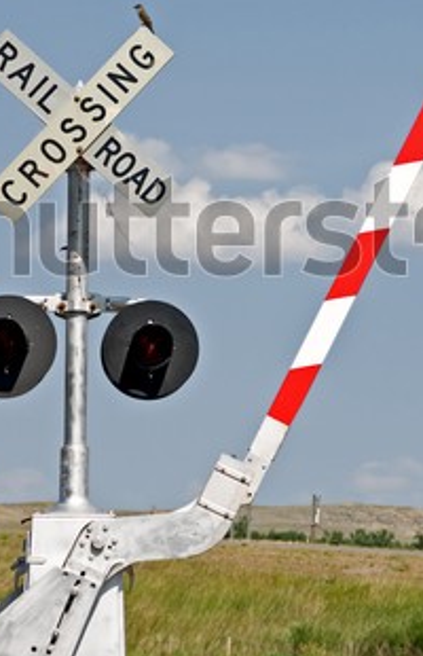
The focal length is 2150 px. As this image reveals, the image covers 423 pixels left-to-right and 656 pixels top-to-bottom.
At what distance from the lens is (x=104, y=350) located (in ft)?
33.7

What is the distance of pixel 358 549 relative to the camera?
66.3 metres

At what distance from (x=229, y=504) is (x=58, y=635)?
0.97 metres

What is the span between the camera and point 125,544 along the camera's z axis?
9859 millimetres

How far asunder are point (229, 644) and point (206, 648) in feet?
2.52

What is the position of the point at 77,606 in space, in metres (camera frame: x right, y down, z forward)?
(-0.60, 1.25, 9.77)

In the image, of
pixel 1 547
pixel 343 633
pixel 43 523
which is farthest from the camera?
pixel 1 547

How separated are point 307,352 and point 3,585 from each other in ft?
123

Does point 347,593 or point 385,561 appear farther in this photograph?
point 385,561

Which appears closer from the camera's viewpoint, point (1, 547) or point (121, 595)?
point (121, 595)

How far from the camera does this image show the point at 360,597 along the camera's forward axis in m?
42.9

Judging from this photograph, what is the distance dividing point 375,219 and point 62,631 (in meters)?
2.37

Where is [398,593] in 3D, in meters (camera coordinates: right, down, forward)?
(3.76, 5.33, 43.38)

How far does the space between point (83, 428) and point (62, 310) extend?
574 mm

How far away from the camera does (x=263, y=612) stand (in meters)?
41.0

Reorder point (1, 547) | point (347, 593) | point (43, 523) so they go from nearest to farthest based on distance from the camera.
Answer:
1. point (43, 523)
2. point (347, 593)
3. point (1, 547)

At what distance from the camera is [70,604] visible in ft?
32.1

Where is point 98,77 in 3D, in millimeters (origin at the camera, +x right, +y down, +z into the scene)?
(-543, -1201, 10297)

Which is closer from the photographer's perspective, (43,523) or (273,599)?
(43,523)

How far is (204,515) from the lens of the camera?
9.96 m

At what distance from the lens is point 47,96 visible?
10344 mm

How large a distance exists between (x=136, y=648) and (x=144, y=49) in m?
27.2

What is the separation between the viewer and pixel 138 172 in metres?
10.3
